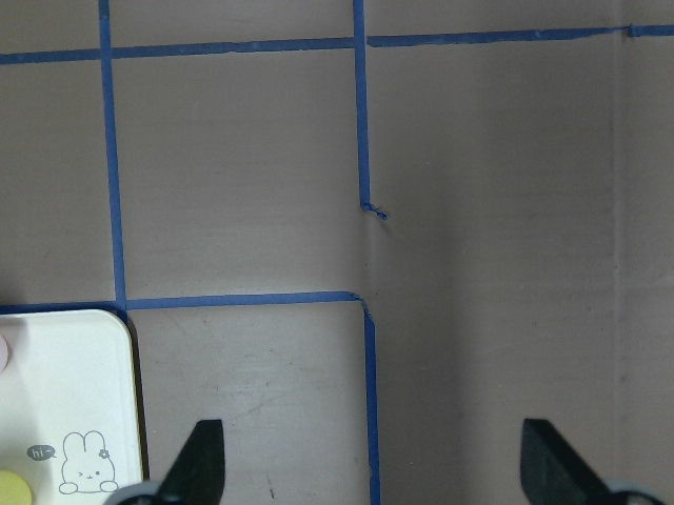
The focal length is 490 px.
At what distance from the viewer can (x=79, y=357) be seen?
18.75 inches

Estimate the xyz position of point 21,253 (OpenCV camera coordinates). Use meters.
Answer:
(-0.309, -0.002, 0.473)

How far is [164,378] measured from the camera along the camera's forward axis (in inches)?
18.88

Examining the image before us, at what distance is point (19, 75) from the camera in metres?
0.46

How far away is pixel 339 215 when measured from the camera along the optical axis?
47.0 cm

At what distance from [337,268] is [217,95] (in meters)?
0.20

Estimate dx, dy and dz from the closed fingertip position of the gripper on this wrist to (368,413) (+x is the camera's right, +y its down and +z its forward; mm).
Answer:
(16, 100, 320)

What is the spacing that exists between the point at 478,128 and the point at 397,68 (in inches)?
3.76

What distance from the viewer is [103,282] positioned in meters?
0.47

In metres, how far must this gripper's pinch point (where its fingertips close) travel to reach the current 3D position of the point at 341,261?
0.32

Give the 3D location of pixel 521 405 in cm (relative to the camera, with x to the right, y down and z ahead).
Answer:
(17.9, 14.8, 47.9)

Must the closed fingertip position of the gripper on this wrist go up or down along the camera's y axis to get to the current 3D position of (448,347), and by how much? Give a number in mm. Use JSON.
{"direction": "down", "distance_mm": 33}

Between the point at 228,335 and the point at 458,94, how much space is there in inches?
12.60

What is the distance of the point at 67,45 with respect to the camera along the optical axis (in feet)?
1.51

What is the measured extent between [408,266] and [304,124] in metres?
0.17

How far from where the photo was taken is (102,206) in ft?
1.54

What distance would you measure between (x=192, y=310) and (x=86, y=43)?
273mm

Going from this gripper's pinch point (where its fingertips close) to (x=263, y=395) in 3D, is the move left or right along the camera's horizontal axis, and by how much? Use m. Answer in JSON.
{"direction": "left", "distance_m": 0.087}

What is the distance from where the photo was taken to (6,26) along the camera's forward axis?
1.510 feet

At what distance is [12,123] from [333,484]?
46.9 cm

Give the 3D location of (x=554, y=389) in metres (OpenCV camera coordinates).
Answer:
(0.210, 0.133, 0.478)

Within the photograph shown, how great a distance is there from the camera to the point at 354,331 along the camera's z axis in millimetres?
476
